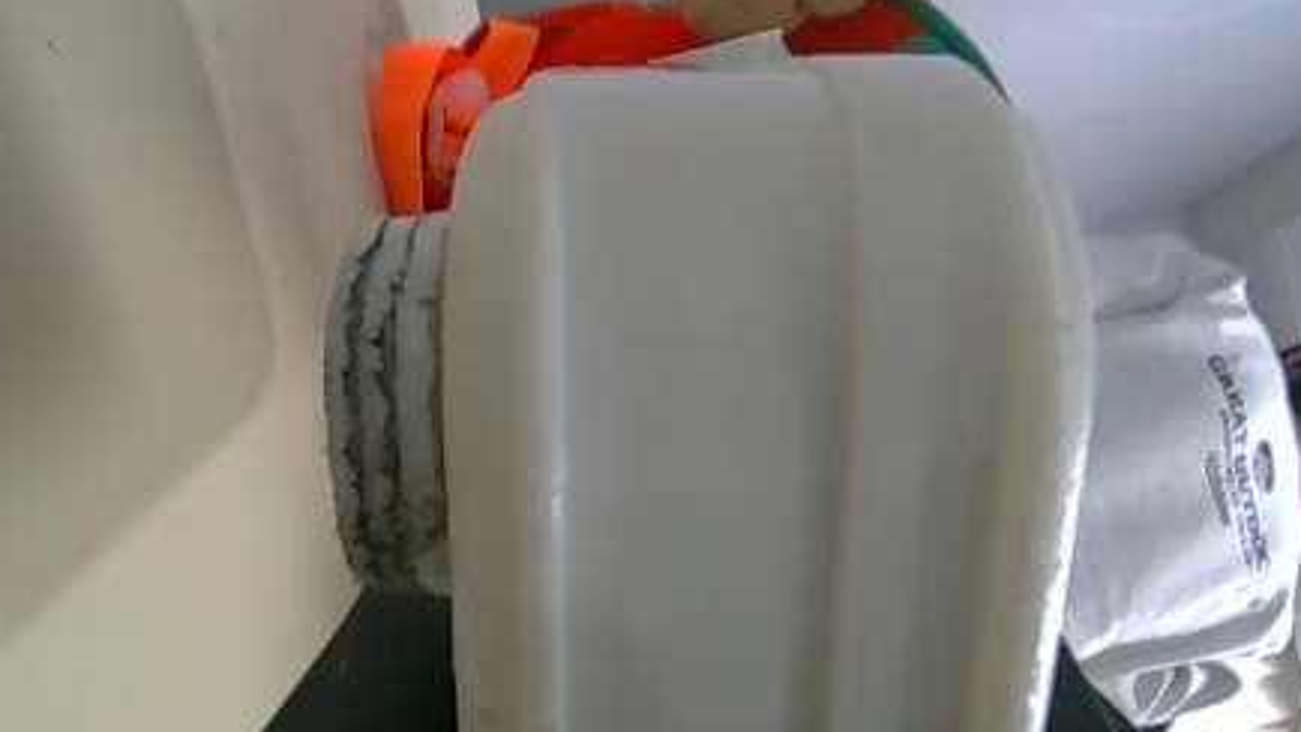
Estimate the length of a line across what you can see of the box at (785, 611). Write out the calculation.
Physical size: about 3.1 cm
Endpoints: (454, 611), (1059, 611)
Size in pixels = 1059 - 454 = 605 px
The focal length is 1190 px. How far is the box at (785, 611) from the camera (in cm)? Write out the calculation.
Distance from the camera = focal length * physical size / size in pixels = 1190 * 3.1 / 605 = 6.1 cm
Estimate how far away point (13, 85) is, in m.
0.172
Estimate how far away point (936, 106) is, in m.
0.062
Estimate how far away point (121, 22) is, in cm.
20.7
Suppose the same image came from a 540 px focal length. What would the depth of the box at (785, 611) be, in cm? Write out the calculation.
Distance from the camera = focal length * physical size / size in pixels = 540 * 3.1 / 605 = 2.8 cm
